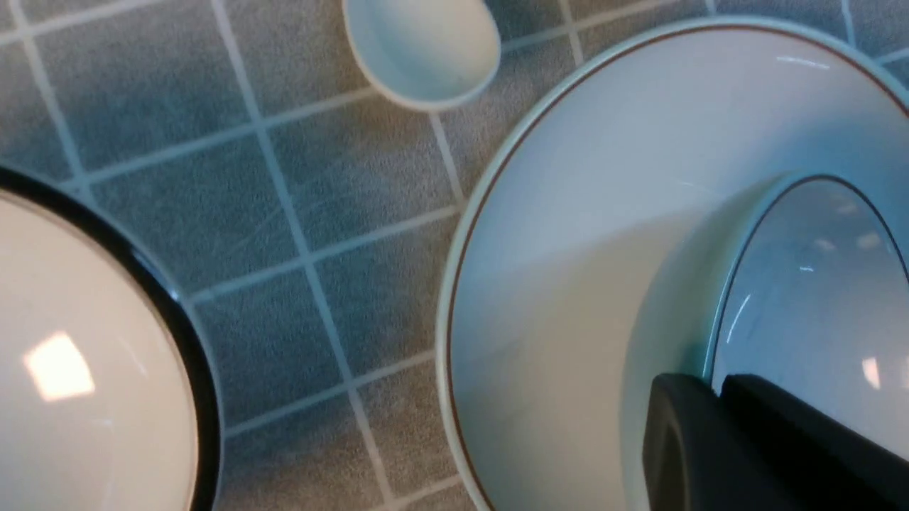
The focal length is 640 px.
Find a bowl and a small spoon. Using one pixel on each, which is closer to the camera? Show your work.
Bowl: at (817, 298), depth ~ 19.7 cm
Small spoon: at (426, 50), depth ~ 16.5 cm
Comparison: 16.5 < 19.7
Closer: small spoon
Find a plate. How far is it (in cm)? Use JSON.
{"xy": [582, 213], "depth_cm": 18.2}
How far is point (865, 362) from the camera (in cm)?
20.2
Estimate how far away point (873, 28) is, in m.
0.211
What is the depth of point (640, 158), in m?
0.184
